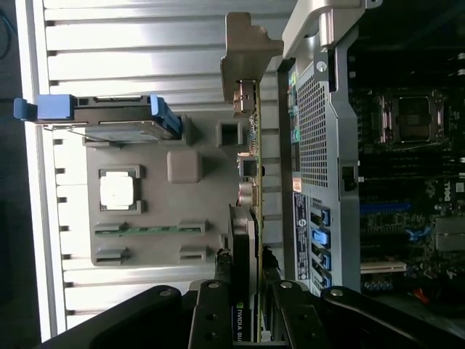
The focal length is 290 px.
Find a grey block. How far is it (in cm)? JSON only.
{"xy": [184, 163], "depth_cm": 25.1}
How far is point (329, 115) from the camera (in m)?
0.245
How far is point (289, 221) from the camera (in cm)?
38.8
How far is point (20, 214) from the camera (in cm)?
133.2
